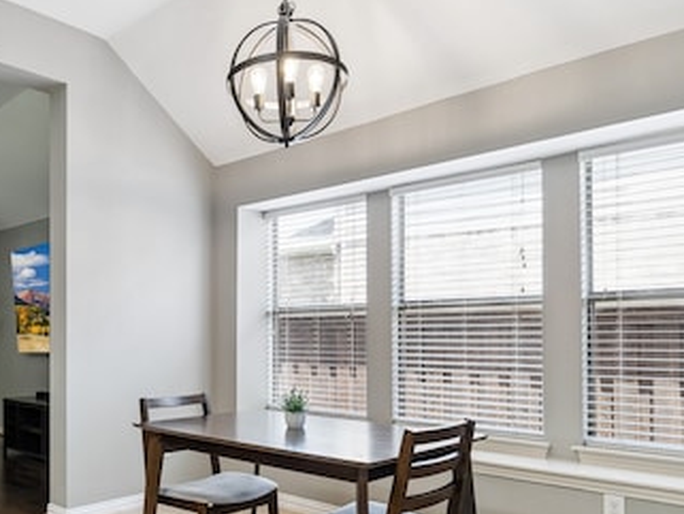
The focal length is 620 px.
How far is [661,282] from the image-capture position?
3.18 meters

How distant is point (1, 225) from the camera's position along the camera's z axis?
276 inches

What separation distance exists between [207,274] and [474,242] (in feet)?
6.27

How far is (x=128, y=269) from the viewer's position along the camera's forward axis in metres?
3.96

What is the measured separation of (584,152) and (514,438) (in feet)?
4.86

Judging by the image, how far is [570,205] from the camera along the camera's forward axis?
341cm

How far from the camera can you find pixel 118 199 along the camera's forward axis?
12.9 ft

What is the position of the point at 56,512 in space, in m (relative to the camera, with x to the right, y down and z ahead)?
(-1.74, 1.57, 3.43)

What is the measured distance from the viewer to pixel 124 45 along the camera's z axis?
3991 mm

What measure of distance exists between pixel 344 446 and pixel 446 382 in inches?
61.7

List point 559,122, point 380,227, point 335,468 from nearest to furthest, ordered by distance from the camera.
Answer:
point 335,468 < point 559,122 < point 380,227

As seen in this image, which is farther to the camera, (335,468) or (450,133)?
(450,133)

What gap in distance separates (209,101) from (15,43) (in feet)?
4.03

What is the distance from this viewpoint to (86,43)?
3865 mm

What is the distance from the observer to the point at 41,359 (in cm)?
652

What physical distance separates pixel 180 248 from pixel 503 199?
2.13 m

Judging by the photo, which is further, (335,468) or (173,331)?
(173,331)

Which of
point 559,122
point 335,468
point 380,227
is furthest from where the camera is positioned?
point 380,227

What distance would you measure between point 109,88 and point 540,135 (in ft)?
8.45

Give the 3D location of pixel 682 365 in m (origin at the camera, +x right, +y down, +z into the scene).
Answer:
(1.50, 0.51, 3.10)

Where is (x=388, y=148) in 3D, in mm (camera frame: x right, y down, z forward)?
(241, -614, 3830)

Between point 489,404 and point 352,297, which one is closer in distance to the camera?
point 489,404

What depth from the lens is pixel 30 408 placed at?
17.9 feet
